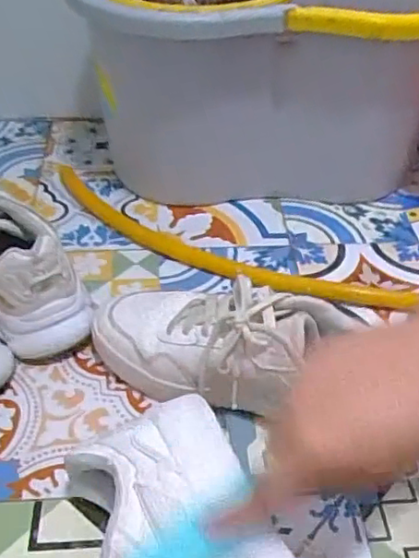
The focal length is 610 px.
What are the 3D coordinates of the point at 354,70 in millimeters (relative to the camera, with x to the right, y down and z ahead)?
(153, -218, 658)

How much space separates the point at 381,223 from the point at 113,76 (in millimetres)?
343

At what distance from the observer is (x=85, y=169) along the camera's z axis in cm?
78.9

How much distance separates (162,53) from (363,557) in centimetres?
48.0

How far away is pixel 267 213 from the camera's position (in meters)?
0.724

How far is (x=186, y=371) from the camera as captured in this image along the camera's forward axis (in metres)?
0.495

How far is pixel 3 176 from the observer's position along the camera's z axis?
2.544 ft

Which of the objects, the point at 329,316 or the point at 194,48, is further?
the point at 194,48

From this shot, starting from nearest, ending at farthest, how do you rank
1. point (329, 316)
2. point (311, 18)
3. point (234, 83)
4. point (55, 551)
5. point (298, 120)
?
point (55, 551), point (329, 316), point (311, 18), point (234, 83), point (298, 120)

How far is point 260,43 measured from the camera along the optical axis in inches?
23.79

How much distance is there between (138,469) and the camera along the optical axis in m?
0.386

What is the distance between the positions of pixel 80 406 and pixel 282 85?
1.297ft

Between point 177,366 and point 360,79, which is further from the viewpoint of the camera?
point 360,79

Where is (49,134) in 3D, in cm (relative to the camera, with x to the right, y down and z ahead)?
(-21.9, -19.6, 84.9)

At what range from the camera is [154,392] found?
52.5 cm

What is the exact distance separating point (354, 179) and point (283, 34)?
26.7cm

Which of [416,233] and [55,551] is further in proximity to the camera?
[416,233]

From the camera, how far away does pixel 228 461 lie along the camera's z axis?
384mm

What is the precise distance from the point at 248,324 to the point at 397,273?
0.897ft

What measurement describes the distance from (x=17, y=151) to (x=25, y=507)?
513 mm

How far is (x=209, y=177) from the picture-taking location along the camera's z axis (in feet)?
2.607

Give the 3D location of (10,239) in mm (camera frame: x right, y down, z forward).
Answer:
(-184, -36, 569)

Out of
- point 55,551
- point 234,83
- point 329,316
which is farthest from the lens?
point 234,83
